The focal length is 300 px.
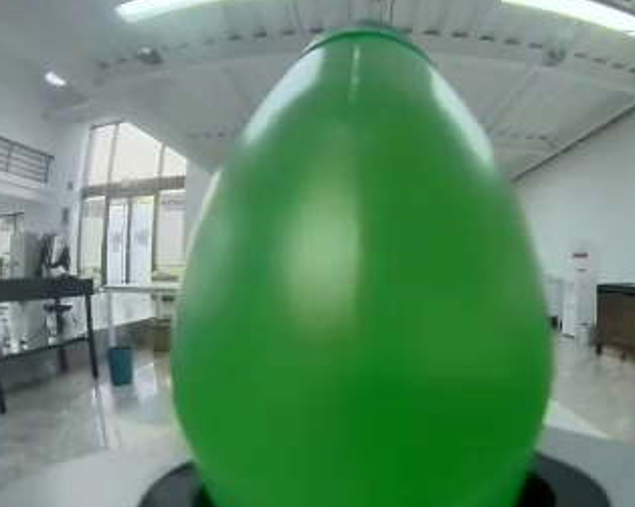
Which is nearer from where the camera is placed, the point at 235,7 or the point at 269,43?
the point at 235,7

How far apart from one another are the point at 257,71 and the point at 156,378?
3108 millimetres

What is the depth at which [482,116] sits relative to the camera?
345.0 cm

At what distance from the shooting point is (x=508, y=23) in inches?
73.00

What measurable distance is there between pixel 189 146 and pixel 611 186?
238.77 inches

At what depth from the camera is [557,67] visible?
6.566ft

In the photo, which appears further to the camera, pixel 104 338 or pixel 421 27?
pixel 104 338

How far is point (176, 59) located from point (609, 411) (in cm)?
467.4

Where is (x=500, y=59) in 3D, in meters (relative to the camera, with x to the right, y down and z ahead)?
(1.518, -1.714, 2.094)

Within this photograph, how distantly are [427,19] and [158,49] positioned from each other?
241.1 centimetres

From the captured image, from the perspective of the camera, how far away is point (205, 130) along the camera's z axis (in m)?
4.353

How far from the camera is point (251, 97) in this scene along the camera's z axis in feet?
11.364

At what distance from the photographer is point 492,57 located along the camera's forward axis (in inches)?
82.90

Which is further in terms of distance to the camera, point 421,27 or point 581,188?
point 581,188

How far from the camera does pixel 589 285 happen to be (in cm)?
313.9

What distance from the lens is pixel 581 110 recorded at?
109.86 inches

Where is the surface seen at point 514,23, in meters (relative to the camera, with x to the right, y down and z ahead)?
(1.533, -1.931, 1.836)

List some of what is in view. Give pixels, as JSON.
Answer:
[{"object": "green bulge", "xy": [367, 362]}]
